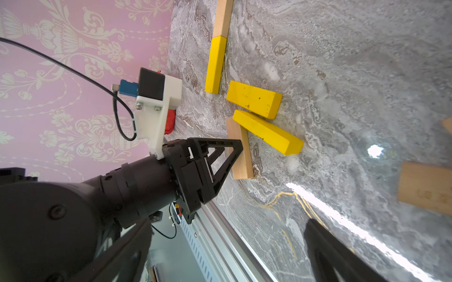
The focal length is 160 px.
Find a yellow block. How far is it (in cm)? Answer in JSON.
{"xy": [281, 140], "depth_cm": 16.0}
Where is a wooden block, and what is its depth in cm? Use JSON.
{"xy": [242, 167], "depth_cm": 22.8}
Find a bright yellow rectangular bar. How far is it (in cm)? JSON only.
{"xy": [219, 41], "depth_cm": 27.3}
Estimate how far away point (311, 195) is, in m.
0.165
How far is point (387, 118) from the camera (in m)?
0.122
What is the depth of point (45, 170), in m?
0.515
